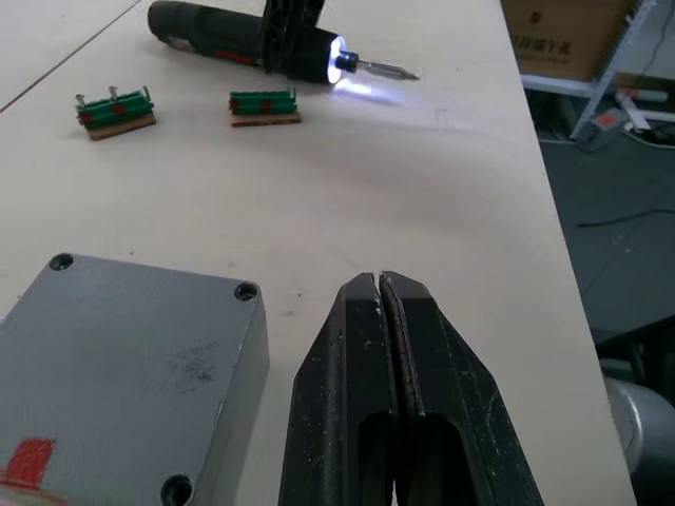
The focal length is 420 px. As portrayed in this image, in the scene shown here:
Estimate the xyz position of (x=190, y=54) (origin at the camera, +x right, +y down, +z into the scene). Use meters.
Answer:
(-0.125, -0.168, 0.352)

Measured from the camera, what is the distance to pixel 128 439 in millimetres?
110

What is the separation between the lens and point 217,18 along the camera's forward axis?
0.321 metres

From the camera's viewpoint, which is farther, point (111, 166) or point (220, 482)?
point (111, 166)

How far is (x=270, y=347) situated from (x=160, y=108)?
0.210m

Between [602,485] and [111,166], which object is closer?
[602,485]

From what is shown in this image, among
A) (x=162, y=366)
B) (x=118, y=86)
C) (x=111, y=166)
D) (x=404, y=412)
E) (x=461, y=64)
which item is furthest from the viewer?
(x=461, y=64)

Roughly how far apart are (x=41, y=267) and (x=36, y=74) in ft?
0.650

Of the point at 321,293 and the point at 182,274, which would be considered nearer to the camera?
the point at 182,274

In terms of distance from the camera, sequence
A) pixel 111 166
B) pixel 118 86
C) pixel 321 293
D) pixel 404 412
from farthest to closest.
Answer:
pixel 118 86 → pixel 111 166 → pixel 321 293 → pixel 404 412

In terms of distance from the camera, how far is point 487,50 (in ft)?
1.344

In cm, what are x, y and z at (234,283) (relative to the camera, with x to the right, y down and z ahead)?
(-3.5, 1.1, 14.5)

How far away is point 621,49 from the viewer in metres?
1.250

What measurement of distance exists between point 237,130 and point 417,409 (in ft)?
0.876

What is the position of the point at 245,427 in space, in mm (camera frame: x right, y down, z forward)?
(-33, 63, 148)

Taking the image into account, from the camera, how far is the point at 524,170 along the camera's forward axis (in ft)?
0.947

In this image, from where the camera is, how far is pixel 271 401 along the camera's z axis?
17.1 centimetres

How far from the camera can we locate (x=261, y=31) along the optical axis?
0.305 m

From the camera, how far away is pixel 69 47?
1.128 feet

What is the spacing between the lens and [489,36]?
43.1 cm

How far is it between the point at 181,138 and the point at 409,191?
156 mm

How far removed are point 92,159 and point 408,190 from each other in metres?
0.200

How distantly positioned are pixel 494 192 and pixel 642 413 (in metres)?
0.191
